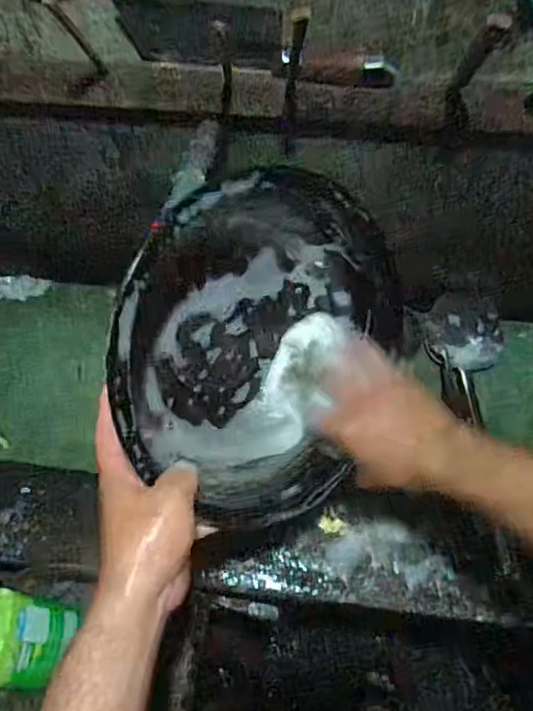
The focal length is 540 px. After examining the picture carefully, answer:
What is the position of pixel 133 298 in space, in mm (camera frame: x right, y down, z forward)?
(-85, -36, 345)

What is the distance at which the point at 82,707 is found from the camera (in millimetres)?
299

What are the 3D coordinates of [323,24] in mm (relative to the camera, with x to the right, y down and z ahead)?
(58, -337, 564)

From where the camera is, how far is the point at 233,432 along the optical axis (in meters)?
0.529

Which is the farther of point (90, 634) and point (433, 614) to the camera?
point (433, 614)

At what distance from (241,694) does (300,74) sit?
0.755m

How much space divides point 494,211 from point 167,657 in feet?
2.449

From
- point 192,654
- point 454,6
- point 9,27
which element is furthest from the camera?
point 192,654

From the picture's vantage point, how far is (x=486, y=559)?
0.657 metres

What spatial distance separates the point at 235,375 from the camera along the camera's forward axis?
0.531 m

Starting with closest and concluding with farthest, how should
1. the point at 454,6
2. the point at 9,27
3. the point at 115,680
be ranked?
1. the point at 115,680
2. the point at 454,6
3. the point at 9,27

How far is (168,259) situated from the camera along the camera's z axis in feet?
1.538

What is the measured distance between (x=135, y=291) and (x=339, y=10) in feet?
1.308

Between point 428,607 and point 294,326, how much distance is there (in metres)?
0.379

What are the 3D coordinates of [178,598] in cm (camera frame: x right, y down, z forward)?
(-6.0, 16.5, 36.0)

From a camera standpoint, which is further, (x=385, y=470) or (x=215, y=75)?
(x=215, y=75)

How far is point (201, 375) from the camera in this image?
0.510 m

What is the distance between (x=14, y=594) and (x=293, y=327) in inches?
16.60

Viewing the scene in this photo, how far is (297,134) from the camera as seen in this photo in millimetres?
640

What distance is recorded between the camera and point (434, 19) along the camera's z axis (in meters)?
0.551

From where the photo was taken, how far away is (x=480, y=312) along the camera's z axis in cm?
98.6

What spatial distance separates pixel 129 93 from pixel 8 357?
59.8 cm

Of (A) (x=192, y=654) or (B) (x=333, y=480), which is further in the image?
(A) (x=192, y=654)
